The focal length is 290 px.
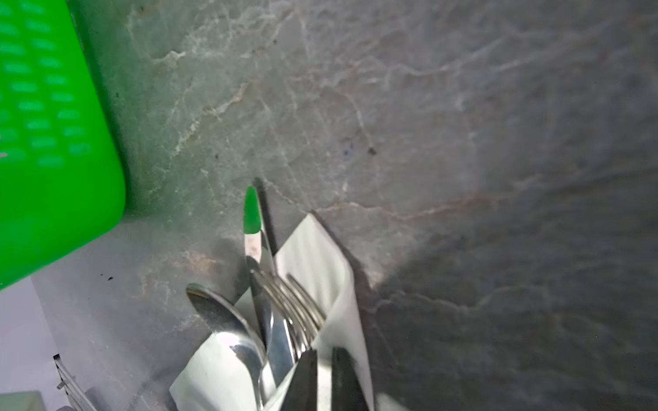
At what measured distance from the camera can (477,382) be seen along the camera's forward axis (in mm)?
75

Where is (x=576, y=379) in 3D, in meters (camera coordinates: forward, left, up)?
(0.062, -0.051, -0.033)

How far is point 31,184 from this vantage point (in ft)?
0.388

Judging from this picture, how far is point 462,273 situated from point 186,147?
110 millimetres

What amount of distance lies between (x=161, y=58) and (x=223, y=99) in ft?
0.130

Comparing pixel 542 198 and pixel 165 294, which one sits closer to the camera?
pixel 542 198

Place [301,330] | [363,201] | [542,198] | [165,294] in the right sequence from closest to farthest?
[542,198] → [363,201] → [301,330] → [165,294]

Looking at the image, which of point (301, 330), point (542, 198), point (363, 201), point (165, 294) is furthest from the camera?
point (165, 294)

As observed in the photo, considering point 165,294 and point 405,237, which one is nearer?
point 405,237

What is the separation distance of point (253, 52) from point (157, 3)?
0.054 m

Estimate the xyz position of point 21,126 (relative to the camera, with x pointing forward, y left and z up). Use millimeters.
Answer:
(116, 124, 30)

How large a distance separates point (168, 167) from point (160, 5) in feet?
0.200

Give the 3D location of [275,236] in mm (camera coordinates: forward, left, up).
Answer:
(104, 19, -10)

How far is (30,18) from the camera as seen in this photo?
0.405 ft

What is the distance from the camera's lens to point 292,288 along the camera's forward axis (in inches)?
3.97

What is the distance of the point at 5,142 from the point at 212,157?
0.265ft

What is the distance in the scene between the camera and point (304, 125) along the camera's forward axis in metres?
0.084

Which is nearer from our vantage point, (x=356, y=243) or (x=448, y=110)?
(x=448, y=110)

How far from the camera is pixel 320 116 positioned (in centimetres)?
8.0

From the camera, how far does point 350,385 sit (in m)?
0.076

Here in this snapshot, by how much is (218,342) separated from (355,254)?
3.94 inches

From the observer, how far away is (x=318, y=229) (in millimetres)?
89

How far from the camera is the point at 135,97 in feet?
0.440
